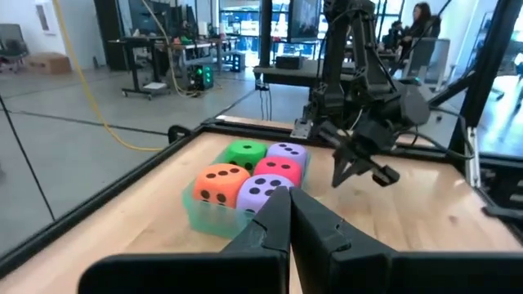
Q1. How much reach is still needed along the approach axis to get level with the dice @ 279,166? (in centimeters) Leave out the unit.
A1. 34.7

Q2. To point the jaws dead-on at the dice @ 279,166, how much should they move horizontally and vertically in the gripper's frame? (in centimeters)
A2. right: 1.6, down: 13.7

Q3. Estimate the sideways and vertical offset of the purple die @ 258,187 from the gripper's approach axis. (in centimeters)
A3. left: 1.9, down: 13.6

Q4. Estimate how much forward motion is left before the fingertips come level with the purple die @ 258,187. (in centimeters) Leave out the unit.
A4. 26.4

